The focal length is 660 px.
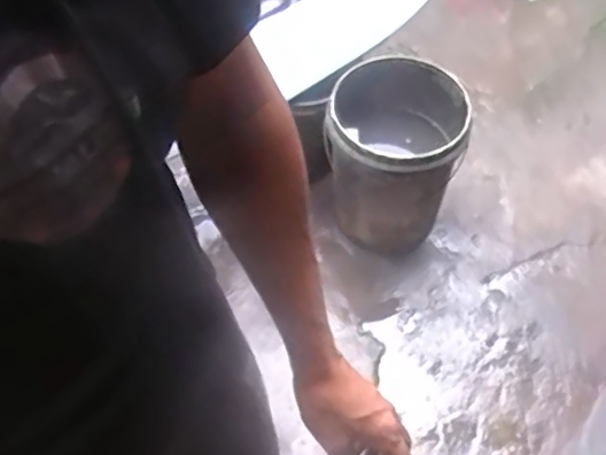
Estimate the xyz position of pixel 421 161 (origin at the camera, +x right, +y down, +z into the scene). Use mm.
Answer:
(237, -131, 1297)

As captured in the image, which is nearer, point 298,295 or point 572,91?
point 298,295

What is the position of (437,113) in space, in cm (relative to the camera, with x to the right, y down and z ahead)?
(30.3, -25.5, 146.1)

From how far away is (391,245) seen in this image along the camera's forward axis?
1583 mm

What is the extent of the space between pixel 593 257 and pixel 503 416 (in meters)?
0.455

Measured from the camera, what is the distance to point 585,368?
1373 millimetres

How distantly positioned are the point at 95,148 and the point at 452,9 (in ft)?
6.469

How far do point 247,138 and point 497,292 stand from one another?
116.6 cm

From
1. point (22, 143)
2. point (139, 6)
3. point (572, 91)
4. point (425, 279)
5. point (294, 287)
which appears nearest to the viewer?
point (22, 143)

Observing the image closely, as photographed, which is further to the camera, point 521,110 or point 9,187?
point 521,110

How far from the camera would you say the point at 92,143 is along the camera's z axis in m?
0.265

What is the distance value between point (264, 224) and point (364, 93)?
1.131m

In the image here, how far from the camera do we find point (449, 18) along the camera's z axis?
203.6 cm

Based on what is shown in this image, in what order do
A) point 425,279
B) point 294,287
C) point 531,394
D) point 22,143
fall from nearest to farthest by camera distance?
point 22,143, point 294,287, point 531,394, point 425,279

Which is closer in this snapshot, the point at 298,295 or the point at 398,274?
the point at 298,295

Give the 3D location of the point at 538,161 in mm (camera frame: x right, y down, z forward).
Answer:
(614, -172, 1673)

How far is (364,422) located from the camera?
22.26 inches

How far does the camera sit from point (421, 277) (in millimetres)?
1532

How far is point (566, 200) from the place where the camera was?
62.26 inches

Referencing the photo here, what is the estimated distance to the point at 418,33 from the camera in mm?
2036

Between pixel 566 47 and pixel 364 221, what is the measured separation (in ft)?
2.987

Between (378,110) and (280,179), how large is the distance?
1118 mm

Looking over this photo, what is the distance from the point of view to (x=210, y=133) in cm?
46.0
